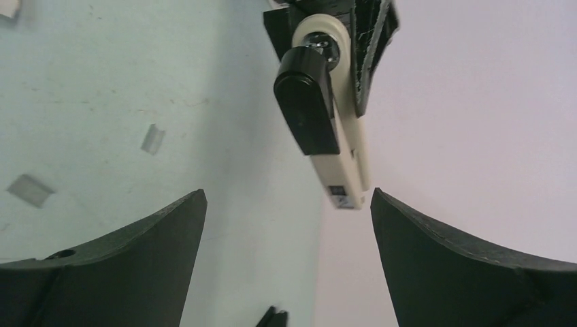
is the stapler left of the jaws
No.

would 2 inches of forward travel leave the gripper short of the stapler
Yes.

